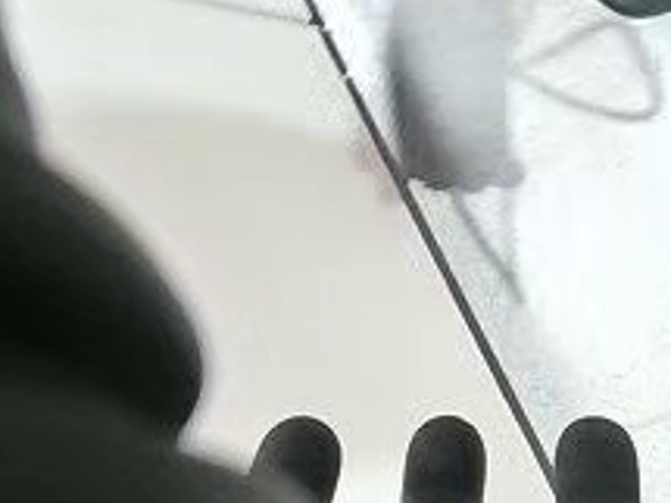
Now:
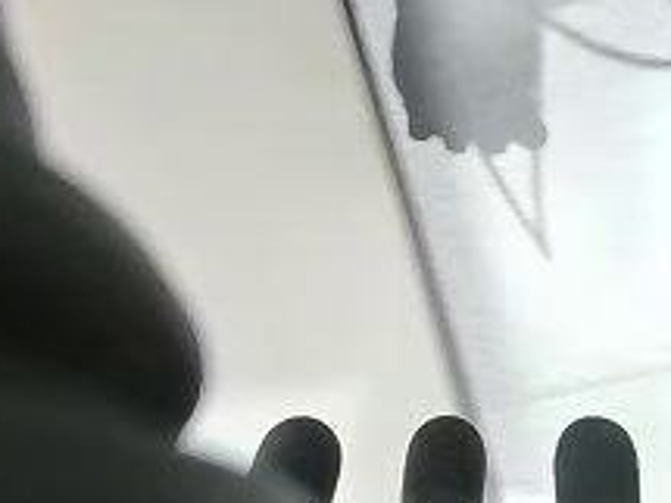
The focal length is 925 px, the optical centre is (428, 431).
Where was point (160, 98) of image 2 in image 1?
[205, 220]
